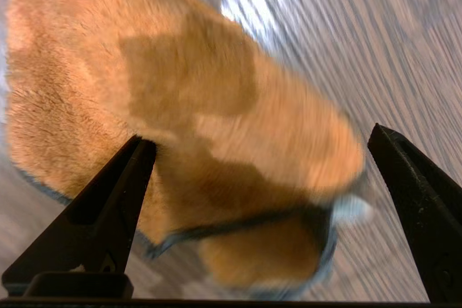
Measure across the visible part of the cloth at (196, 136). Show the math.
Actual size: about 18.8 cm
Edge pixels: (6, 19), (338, 225)
Apparent size = sqrt((338 - 6)^2 + (225 - 19)^2) = 391 px
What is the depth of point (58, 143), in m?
0.118
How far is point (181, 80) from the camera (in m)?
0.117
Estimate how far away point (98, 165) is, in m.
0.122
